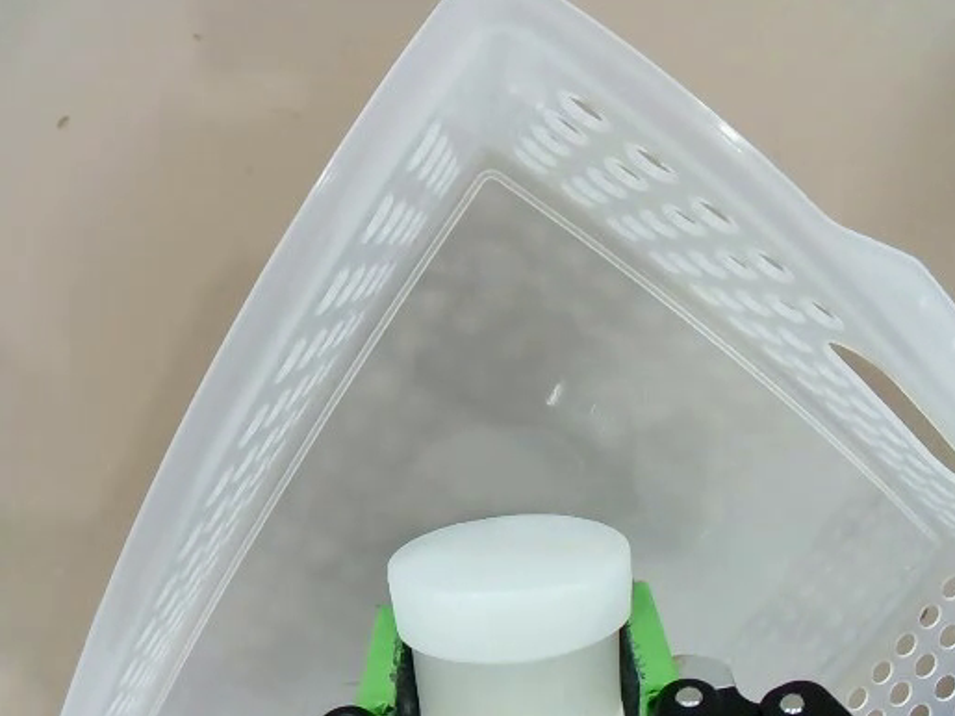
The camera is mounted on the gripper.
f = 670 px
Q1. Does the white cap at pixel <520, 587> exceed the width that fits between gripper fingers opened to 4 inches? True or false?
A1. False.

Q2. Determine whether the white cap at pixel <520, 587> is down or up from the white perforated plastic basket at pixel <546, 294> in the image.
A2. down

